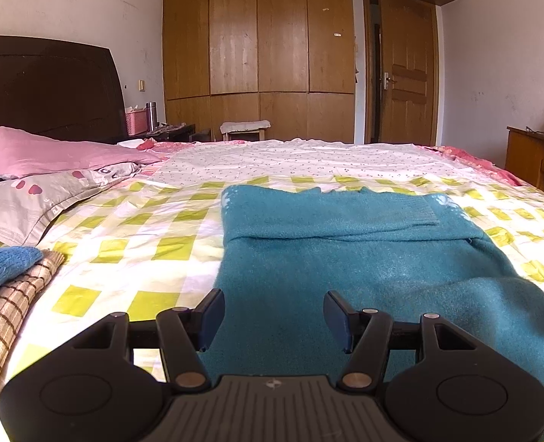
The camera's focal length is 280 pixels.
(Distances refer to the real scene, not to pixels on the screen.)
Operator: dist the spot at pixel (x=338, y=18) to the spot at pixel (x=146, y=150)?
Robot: It comes to 1.99 m.
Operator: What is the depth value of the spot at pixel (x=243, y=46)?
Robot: Estimated at 2.08 m.
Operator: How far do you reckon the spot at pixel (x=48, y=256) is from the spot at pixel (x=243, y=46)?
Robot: Just about 2.32 m.
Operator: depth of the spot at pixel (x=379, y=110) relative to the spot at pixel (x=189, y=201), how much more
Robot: 2.21 m behind.
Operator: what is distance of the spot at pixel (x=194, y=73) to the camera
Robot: That's 2.17 m.
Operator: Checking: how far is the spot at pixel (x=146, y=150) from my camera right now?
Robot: About 1.20 m.
